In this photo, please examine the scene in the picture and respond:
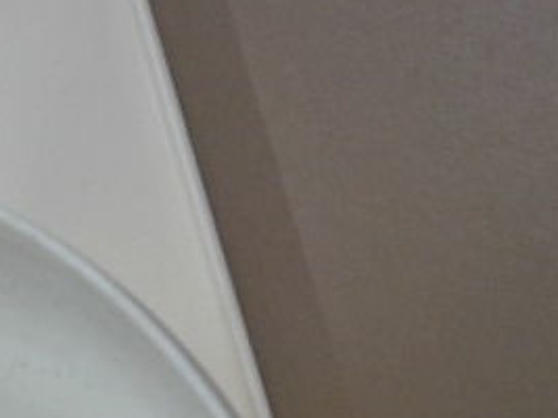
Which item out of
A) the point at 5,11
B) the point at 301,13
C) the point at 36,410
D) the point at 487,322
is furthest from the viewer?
the point at 5,11

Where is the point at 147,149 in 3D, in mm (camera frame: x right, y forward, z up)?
(-36, 266, 16)

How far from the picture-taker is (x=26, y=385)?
0.18 meters

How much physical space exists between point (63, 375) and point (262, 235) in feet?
0.29

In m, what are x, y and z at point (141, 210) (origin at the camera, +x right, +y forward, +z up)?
(-0.038, 0.264, 0.000)

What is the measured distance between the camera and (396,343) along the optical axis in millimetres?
241

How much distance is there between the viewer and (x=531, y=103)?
23.7 centimetres

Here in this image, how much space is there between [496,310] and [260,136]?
7.6 cm

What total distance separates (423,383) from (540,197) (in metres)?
0.05

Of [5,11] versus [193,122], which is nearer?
[193,122]

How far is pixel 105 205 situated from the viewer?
10.53 inches

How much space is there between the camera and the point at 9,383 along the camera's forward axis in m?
0.18

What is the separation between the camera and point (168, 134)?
0.27 meters

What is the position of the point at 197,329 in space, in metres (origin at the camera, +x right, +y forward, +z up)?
(-0.022, 0.256, -0.032)

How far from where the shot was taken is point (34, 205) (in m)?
0.27

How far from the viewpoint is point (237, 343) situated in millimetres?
249

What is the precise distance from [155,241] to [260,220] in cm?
3.0

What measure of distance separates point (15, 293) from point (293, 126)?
10.2 cm

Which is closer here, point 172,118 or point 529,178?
point 529,178

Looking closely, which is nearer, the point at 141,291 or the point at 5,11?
the point at 141,291

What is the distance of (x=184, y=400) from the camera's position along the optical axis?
0.17 metres

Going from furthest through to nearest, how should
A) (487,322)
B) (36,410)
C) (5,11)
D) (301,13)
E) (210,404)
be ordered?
1. (5,11)
2. (301,13)
3. (487,322)
4. (36,410)
5. (210,404)
